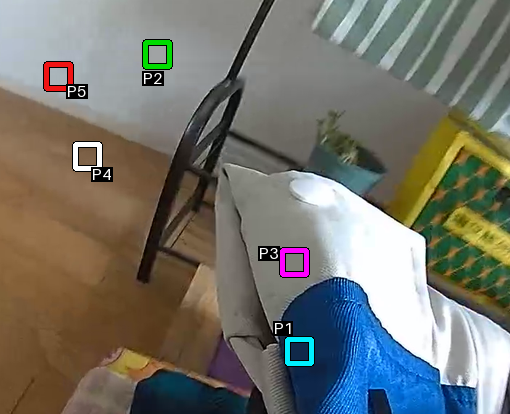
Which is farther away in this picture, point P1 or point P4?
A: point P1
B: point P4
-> B
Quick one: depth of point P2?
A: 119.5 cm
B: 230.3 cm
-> A
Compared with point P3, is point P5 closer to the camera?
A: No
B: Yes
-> A
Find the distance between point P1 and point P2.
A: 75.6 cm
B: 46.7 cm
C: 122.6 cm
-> C
